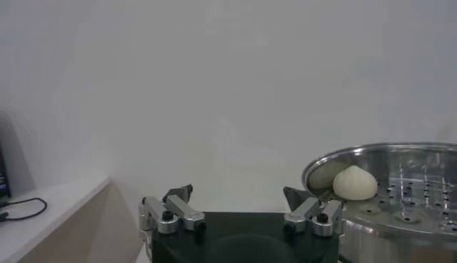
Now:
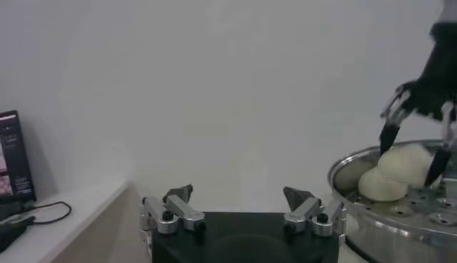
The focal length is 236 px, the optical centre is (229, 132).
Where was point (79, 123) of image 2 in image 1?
[59, 119]
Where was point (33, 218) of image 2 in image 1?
[7, 214]
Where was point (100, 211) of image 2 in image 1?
[77, 207]
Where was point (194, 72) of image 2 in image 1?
[178, 70]
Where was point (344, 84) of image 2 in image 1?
[324, 87]
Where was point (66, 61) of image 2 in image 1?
[47, 54]
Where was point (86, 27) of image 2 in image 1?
[68, 21]
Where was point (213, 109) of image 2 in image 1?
[196, 108]
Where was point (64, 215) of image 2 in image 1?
[39, 211]
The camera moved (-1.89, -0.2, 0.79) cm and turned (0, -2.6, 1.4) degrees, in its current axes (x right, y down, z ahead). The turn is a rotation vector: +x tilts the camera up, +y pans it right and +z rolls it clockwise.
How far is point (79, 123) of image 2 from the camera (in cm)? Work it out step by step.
Match in image 1: (59, 119)
Lens distortion: small
With the camera's turn undone = (59, 119) rotated by (0, 2.6, -1.4) degrees = (75, 123)
Shift in x = 75 - 79 = -4 px, too small to triangulate
Depth: about 64.5 cm
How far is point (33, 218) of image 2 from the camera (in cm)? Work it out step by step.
Match in image 1: (7, 214)
Lens distortion: small
With the camera's turn undone = (7, 214) rotated by (0, 2.6, -1.4) degrees = (28, 216)
Shift in x = 28 - 33 = -5 px, too small to triangulate
Depth: about 51.2 cm
